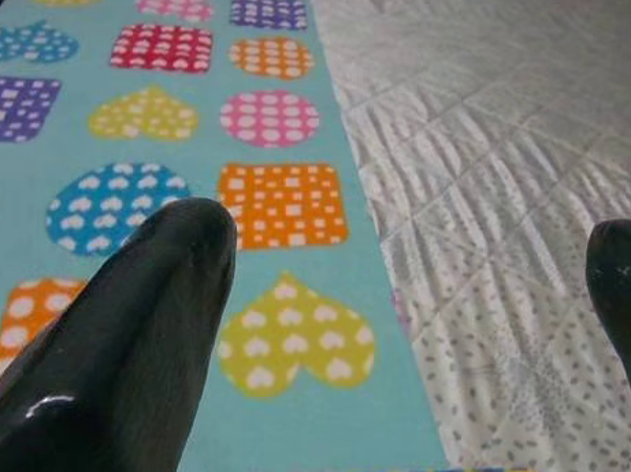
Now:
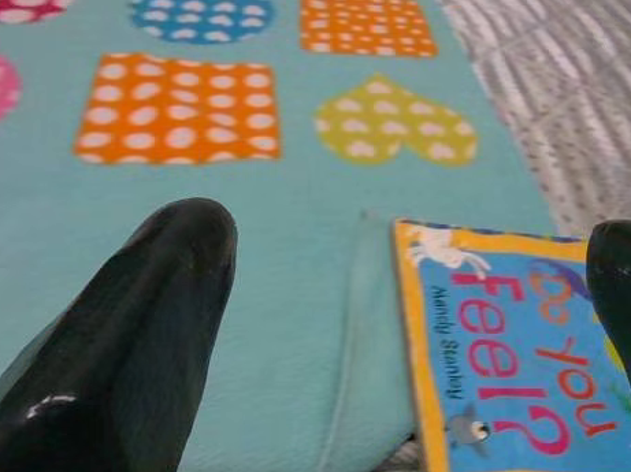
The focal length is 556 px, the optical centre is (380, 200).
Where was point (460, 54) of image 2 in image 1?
[371, 232]
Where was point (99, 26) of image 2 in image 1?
[13, 247]
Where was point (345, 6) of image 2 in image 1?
[263, 182]
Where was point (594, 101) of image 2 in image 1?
[499, 276]
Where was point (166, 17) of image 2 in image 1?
[82, 222]
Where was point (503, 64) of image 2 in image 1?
[412, 240]
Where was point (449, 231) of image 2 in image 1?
out of view
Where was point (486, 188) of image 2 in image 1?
[379, 411]
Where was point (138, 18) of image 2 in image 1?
[54, 229]
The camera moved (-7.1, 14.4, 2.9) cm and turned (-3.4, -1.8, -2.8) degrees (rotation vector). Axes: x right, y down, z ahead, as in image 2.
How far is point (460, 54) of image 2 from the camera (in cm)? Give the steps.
Match in image 1: (371, 232)
Lens distortion: small
With the camera's turn undone = (371, 232) rotated by (3.4, 1.8, 2.8) degrees = (388, 199)
Shift in y = 199 − 54 = 145 px
Pixels from centre = 199 − 200 = -1 px
Depth = (focal length × move down − pixels from centre × move ahead) ÷ shift = (556 × 14.4 − (-1) × 2.9) ÷ 145 = (8006.4 − (-2.9)) ÷ 145 = 8009.3 ÷ 145 = 55.2 cm
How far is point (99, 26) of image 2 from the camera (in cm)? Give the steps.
Match in image 1: (13, 247)
Lens distortion: small
With the camera's turn undone = (13, 247) rotated by (3.4, 1.8, 2.8) degrees = (37, 196)
Shift in y = 196 − 26 = 170 px
Pixels from centre = 196 − 200 = -4 px
Depth = (focal length × move down − pixels from centre × move ahead) ÷ shift = (556 × 14.4 − (-4) × 2.9) ÷ 170 = (8006.4 − (-11.6)) ÷ 170 = 8018 ÷ 170 = 47.2 cm
